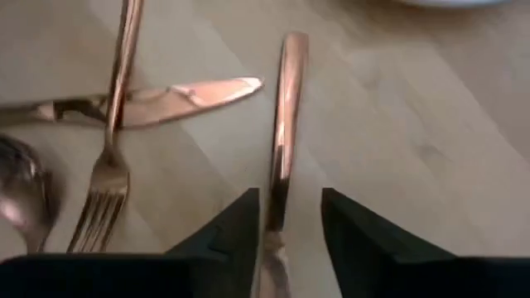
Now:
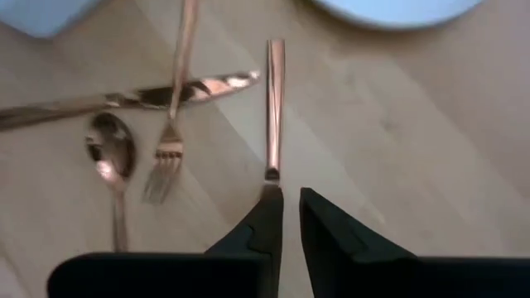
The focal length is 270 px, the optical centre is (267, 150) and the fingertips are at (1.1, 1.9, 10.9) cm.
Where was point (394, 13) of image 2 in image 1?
out of view
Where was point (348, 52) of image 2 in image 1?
[372, 41]
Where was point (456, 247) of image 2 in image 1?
out of view
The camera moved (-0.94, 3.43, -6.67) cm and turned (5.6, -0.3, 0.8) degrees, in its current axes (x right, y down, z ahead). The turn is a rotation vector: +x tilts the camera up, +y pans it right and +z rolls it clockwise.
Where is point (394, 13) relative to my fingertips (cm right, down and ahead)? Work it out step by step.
In image 1: out of view, so can't triangulate
Depth ≈ 21.8 cm
Right of the camera ≈ 10.4 cm
Down from the camera ≈ -11.2 cm
From the fingertips = (right, down, depth) − fingertips = (10.4, -11.2, 21.8) − (1.1, 1.9, 10.9) = (9.3, -13.1, 10.9) cm
Between the fingers? no
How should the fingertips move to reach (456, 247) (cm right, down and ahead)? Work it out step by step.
In image 1: out of view, so can't triangulate
Depth ≈ 19.9 cm
Right of the camera ≈ 14.2 cm
Down from the camera ≈ 7.2 cm
From the fingertips = (right, down, depth) − fingertips = (14.2, 7.2, 19.9) − (1.1, 1.9, 10.9) = (13.1, 5.3, 9.0) cm
Between the fingers? no
